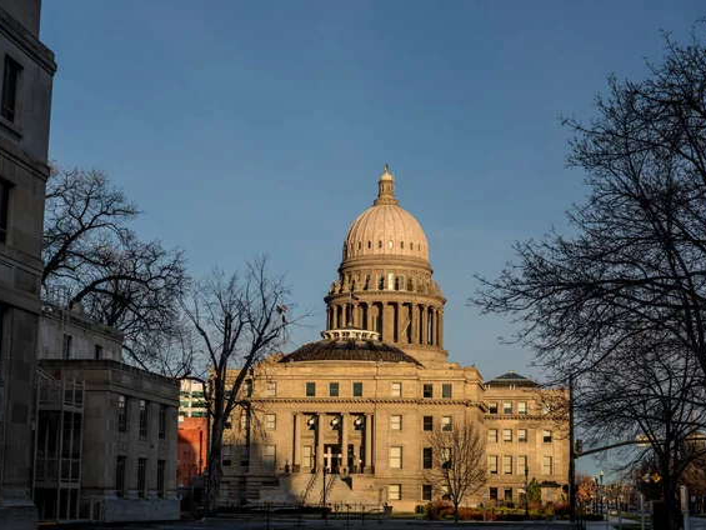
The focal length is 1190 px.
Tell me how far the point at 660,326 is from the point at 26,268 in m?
16.7

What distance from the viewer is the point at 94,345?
188 feet

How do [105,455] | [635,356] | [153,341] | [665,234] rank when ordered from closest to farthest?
[665,234], [635,356], [105,455], [153,341]

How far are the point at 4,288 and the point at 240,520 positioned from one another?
122ft

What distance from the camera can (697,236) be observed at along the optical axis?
26308mm

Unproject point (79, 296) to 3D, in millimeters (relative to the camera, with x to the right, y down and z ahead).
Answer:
(-13682, 1593, 59409)

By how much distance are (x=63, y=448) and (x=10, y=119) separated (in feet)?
65.4

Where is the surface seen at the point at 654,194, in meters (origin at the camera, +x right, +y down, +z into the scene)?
(6.30, -1.48, 24.78)

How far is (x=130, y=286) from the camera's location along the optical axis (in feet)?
199

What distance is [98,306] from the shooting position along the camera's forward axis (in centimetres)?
7045

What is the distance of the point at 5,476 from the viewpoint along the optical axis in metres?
30.8

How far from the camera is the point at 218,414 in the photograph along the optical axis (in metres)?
66.5

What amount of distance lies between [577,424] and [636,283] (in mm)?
14421

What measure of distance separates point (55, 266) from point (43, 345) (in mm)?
6290

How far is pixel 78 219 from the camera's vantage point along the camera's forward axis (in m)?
57.8

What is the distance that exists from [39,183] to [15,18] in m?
4.57

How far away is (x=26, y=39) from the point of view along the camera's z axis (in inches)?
1287

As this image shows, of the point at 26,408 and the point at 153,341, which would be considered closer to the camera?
the point at 26,408

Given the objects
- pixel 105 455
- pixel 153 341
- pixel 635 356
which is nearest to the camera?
pixel 635 356

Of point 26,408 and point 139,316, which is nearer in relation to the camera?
point 26,408

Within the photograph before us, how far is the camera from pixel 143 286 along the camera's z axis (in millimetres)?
60739

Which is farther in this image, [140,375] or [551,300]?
[140,375]

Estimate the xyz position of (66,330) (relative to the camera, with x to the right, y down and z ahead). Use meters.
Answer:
(-12.89, 2.96, 53.53)
